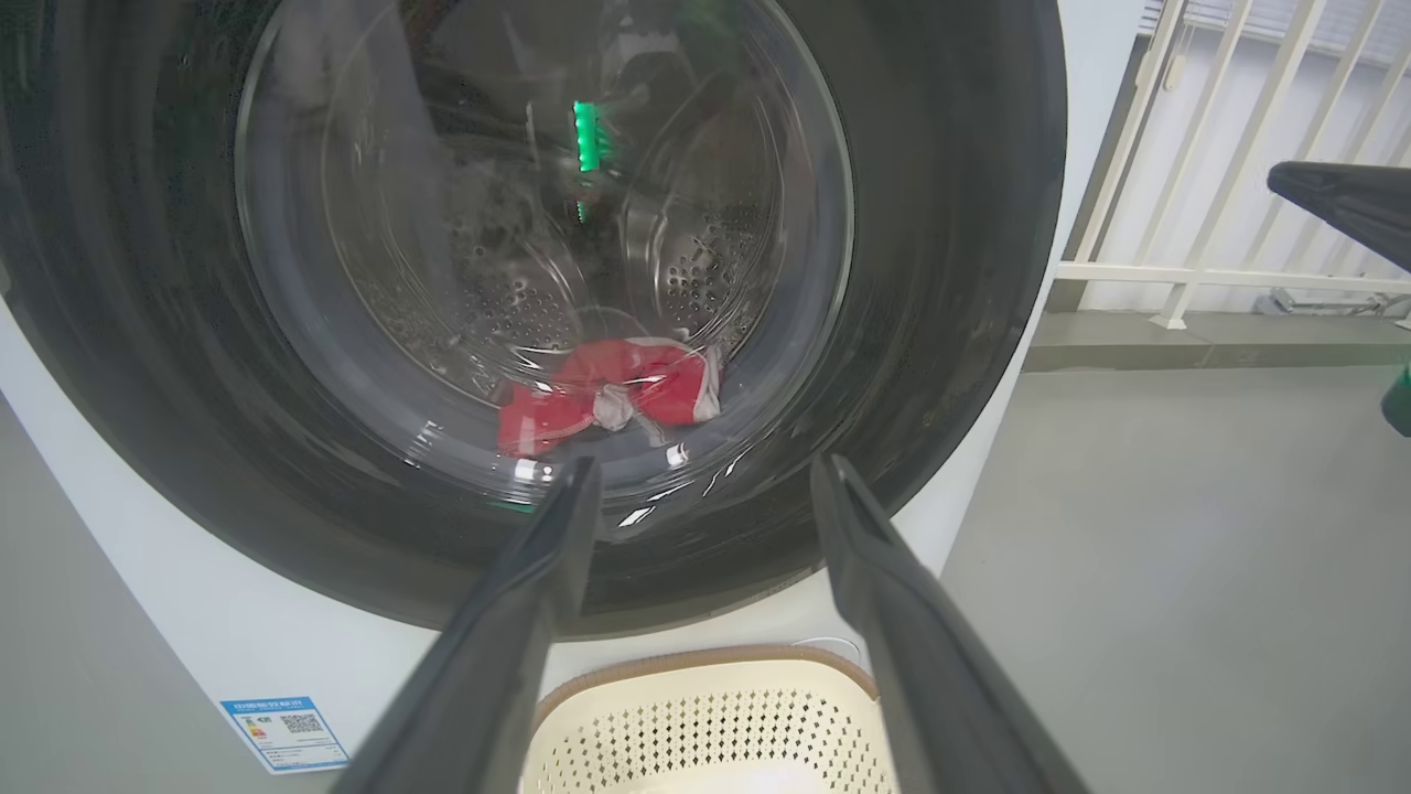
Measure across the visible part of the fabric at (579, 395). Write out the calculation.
Real size ≈ 15.4 cm
Endpoints: (501, 412), (719, 367)
Size in pixels = √((719 − 501)² + (412 − 367)²) = 223 px
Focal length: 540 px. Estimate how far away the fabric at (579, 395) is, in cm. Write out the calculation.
Depth = focal length × real size ÷ size in pixels = 540 × 15.4 ÷ 223 = 37.3 cm
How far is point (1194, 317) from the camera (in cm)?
142.4
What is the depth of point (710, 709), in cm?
45.3
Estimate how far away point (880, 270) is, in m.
0.279
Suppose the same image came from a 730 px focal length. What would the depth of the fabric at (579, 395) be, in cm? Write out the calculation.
Depth = focal length × real size ÷ size in pixels = 730 × 15.4 ÷ 223 = 50.4 cm
